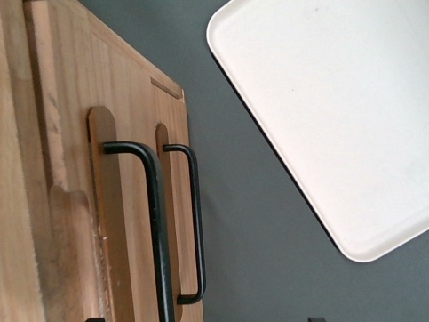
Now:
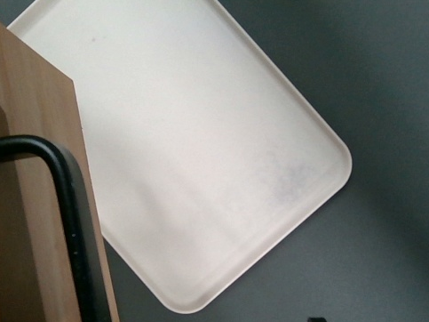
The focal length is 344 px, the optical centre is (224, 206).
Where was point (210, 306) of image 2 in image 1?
[377, 259]
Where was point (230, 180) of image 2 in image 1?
[418, 154]
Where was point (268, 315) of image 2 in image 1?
[426, 274]
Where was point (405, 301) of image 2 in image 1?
out of view
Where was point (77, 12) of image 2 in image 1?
out of view
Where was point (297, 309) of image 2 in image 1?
out of view
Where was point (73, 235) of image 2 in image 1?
moved
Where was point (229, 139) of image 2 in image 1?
[425, 117]
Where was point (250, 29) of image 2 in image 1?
out of view
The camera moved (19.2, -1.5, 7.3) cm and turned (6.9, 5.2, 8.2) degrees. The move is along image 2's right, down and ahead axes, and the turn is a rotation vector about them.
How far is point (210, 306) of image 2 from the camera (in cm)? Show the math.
Same point in image 1: (377, 259)
Lens distortion: small
Without the rotation = (377, 259) rotated by (-6.9, -5.2, -8.2) degrees = (353, 279)
Parallax in x = 353 - 210 = 143 px
Pixels from centre = 353 - 224 = 129 px
Depth = (focal length · move right - pixels from centre · move ahead) / parallax = (344 · 19.2 - 129 · 7.3) / 143 = (6604.8 - 941.7) / 143 = 5663.1 / 143 = 39.6 cm
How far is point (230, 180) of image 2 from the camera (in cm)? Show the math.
Same point in image 1: (418, 154)
Lens distortion: small
Without the rotation = (418, 154) rotated by (-6.9, -5.2, -8.2) degrees = (371, 174)
Parallax in x = 371 - 230 = 141 px
Pixels from centre = 371 - 224 = 147 px
Depth = (focal length · move right - pixels from centre · move ahead) / parallax = (344 · 19.2 - 147 · 7.3) / 141 = (6604.8 - 1073.1) / 141 = 5531.7 / 141 = 39.2 cm
